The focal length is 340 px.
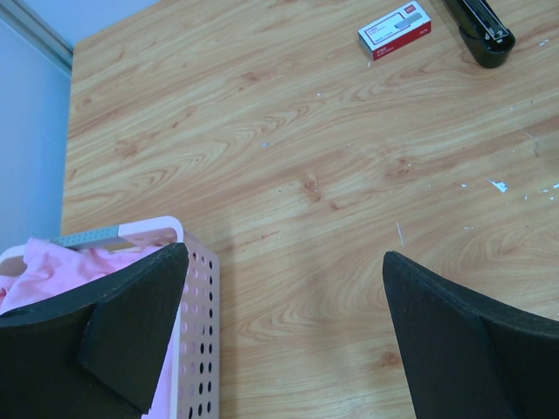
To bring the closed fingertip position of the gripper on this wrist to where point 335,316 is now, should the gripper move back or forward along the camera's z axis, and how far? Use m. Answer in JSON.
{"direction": "forward", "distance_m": 0.146}

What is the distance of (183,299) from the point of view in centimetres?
26.1

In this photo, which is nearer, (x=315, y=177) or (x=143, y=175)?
(x=315, y=177)

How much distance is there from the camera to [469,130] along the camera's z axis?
31.8 cm

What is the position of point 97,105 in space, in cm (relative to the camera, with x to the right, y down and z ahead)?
(-28.0, -16.0, 50.4)

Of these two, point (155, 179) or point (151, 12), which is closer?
point (155, 179)

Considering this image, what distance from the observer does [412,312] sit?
0.113 m

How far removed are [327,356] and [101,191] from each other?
1.128 ft

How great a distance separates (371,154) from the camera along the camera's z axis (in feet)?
1.116

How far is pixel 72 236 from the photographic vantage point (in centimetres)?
30.8

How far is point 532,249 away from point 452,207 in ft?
0.221

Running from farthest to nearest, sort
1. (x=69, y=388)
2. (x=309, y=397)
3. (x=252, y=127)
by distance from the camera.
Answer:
1. (x=252, y=127)
2. (x=309, y=397)
3. (x=69, y=388)

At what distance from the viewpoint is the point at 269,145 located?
1.253 ft

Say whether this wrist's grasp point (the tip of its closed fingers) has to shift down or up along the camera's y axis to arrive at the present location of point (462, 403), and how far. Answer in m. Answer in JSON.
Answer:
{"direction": "down", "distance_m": 0.027}

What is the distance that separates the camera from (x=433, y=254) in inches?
11.39

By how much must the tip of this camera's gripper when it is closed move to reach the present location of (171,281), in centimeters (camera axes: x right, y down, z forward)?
(-4.3, 0.8, -1.8)

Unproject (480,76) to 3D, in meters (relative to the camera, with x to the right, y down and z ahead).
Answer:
(0.194, -0.135, 0.335)

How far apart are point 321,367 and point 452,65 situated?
1.055 feet

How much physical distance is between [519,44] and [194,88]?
0.373 meters

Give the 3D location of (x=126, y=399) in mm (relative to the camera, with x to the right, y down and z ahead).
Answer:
(-45, 53, 96)

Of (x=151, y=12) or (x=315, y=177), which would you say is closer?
(x=315, y=177)

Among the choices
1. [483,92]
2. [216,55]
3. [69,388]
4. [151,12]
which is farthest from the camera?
[151,12]

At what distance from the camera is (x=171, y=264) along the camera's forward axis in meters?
0.131

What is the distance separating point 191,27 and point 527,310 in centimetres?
53.5

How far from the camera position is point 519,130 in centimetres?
30.4

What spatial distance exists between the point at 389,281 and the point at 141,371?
97 millimetres

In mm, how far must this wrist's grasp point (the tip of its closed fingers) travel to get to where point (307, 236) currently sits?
182
